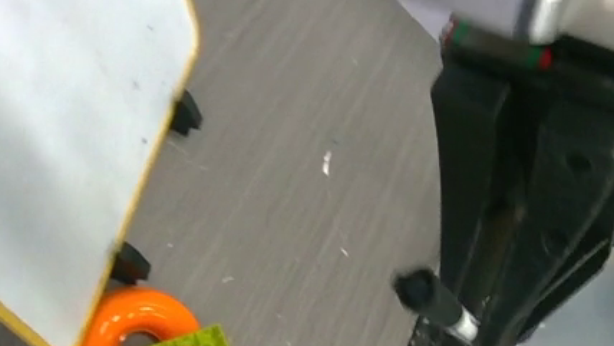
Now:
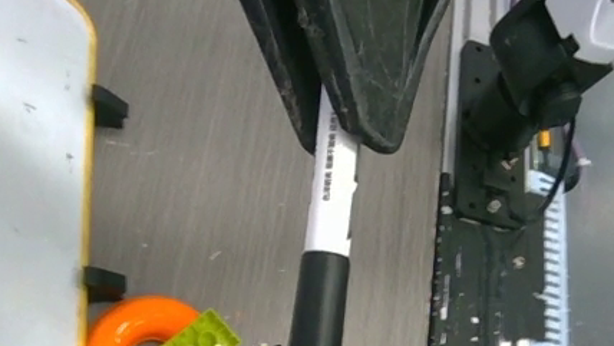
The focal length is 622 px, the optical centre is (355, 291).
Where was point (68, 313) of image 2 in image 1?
[93, 276]
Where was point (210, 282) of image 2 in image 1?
[215, 301]
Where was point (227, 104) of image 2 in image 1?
[279, 155]
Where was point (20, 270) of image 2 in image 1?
[77, 221]
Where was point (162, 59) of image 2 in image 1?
[239, 94]
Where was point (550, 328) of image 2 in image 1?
out of view
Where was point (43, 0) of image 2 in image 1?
[176, 4]
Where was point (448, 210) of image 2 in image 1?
[426, 319]
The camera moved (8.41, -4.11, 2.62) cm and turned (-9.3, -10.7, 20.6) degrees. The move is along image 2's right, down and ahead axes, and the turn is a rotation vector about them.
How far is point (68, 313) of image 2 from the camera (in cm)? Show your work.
In image 1: (93, 276)
Lens distortion: small
With the camera's turn undone = (93, 276) rotated by (9.3, 10.7, -20.6) degrees = (211, 248)
Parallax in x = 211 − 68 = 143 px
Pixels from centre = 211 − 355 = -144 px
Depth = (focal length × move right − pixels from centre × move ahead) / parallax = (622 × 8.41 − (-144) × 2.62) / 143 = (5231.02 − (-377.28)) / 143 = 5608.3 / 143 = 39.2 cm
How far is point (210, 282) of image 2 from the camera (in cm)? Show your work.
In image 1: (215, 301)
Lens distortion: small
With the camera's turn undone = (215, 301) rotated by (9.3, 10.7, -20.6) degrees = (325, 230)
Parallax in x = 325 − 210 = 115 px
Pixels from centre = 325 − 355 = -30 px
Depth = (focal length × move right − pixels from centre × move ahead) / parallax = (622 × 8.41 − (-30) × 2.62) / 115 = (5231.02 − (-78.6)) / 115 = 5309.62 / 115 = 46.2 cm
